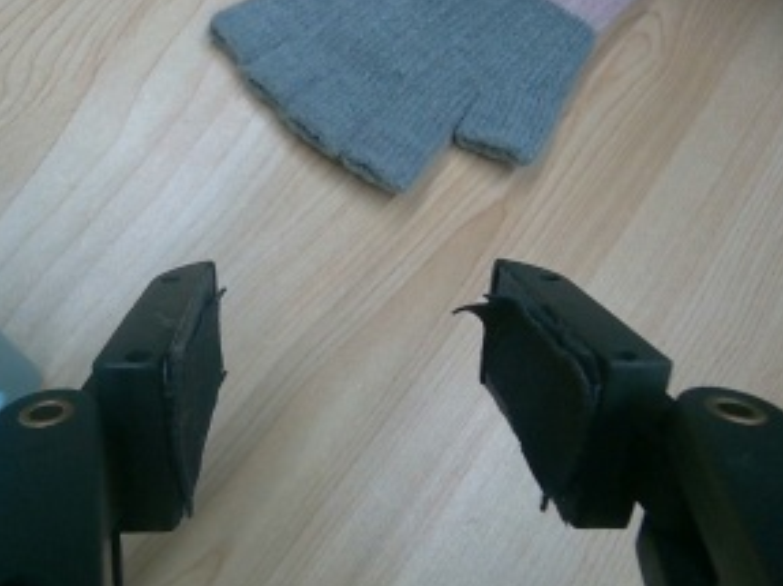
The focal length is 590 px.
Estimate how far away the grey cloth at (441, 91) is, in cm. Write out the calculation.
True span ≈ 11.0 cm
Edges: (257, 91), (568, 91)
Apparent span = 568 - 257 = 311 px
Distance = focal length * true span / apparent span = 590 * 11.0 / 311 = 20.9 cm
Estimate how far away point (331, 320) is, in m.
0.182
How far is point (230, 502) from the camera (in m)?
0.162
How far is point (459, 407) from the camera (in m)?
0.178
